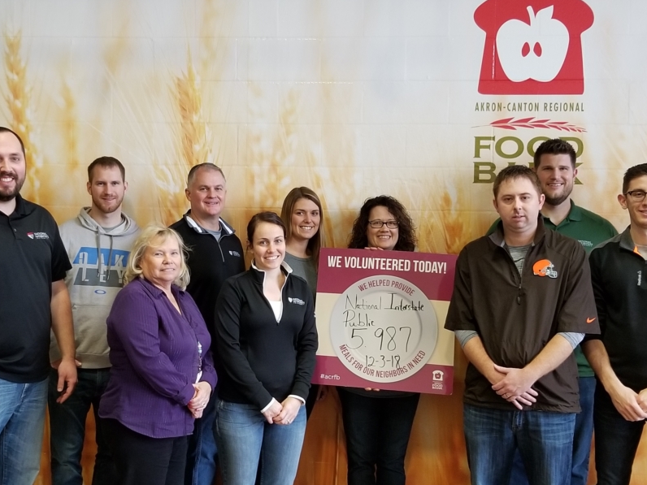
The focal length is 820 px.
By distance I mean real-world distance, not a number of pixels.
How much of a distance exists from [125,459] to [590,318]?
1805 millimetres

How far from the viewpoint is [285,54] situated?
394cm

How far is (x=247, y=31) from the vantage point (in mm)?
3948

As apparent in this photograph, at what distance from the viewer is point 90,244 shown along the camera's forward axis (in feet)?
12.1

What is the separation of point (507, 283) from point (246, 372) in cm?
106

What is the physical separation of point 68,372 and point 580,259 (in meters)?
2.08

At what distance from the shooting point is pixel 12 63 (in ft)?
13.1

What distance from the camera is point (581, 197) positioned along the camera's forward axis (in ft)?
12.7

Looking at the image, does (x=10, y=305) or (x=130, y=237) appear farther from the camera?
(x=130, y=237)

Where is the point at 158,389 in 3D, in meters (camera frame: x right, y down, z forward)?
(-0.60, 0.54, 2.97)

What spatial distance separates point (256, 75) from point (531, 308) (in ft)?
5.75

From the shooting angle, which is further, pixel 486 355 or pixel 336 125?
pixel 336 125

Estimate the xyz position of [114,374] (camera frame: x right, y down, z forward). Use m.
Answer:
(-0.79, 0.49, 3.05)

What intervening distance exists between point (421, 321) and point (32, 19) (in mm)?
2403

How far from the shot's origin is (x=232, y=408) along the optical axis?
3.25 meters

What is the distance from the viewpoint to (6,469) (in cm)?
328

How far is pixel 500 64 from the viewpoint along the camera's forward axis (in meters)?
3.88

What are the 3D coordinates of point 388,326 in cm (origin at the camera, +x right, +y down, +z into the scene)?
(28, 37, 355)

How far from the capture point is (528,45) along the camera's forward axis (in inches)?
152

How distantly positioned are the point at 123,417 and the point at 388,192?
1.68m

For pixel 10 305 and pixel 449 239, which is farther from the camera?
pixel 449 239
